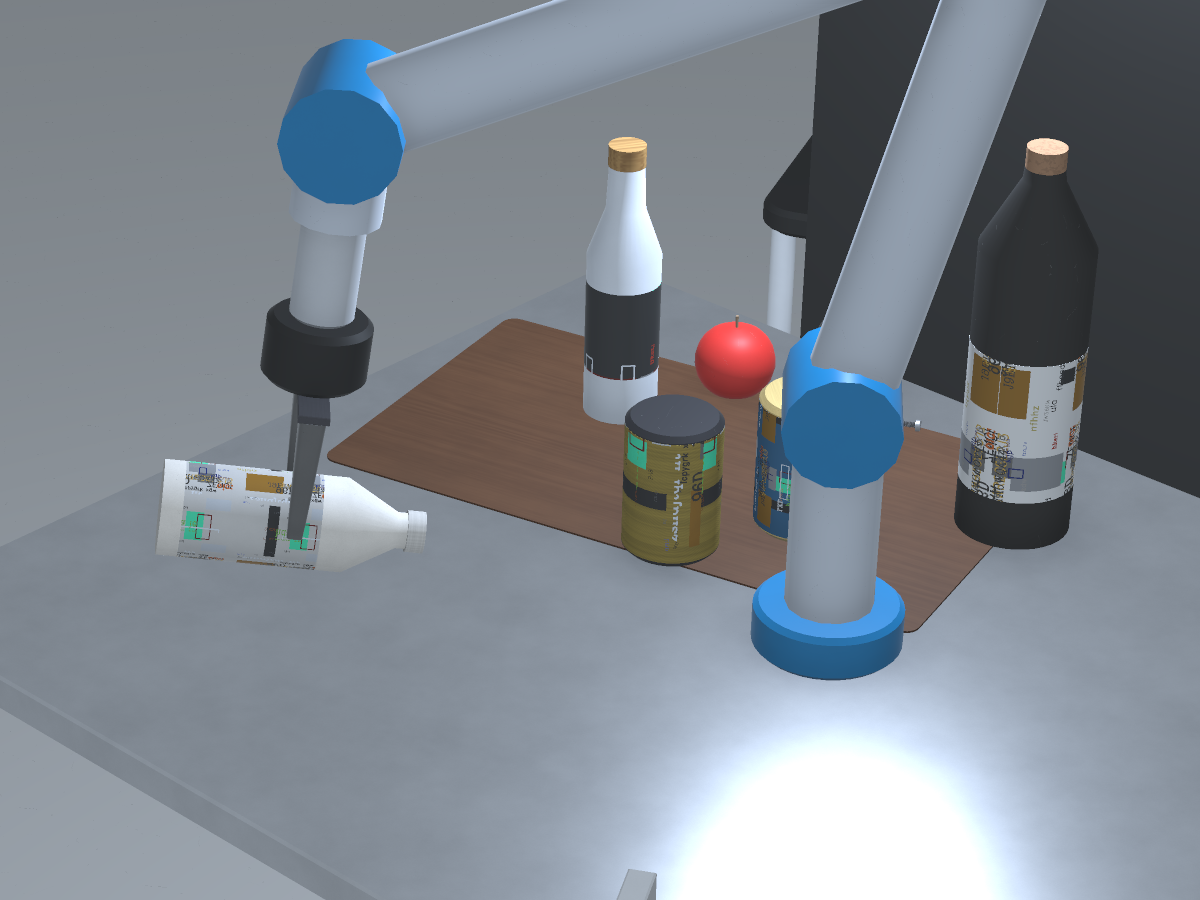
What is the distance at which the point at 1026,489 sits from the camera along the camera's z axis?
2.44m

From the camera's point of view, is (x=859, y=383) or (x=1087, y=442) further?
(x=1087, y=442)

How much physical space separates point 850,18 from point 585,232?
1671mm

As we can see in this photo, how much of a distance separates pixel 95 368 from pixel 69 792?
967mm

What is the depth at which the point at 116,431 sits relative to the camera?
4097 mm

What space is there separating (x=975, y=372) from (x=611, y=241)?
1.049 ft

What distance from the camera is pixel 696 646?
7.652 feet

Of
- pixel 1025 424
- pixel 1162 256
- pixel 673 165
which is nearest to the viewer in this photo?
pixel 1025 424

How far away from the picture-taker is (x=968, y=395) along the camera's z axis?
2.44 m

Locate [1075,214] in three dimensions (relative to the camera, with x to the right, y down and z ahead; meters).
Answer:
(0.344, -0.170, 2.360)

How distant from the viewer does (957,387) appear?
10.078 ft

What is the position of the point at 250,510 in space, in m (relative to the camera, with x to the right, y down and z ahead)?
(-0.244, 0.042, 2.279)

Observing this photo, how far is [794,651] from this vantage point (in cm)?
228.6

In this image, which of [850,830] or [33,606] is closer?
[850,830]

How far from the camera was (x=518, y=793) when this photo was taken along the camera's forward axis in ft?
7.11

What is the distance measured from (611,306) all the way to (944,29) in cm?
54.8

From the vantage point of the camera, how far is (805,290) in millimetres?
3159

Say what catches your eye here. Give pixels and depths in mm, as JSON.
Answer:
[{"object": "can", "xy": [672, 480], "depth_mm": 2387}]
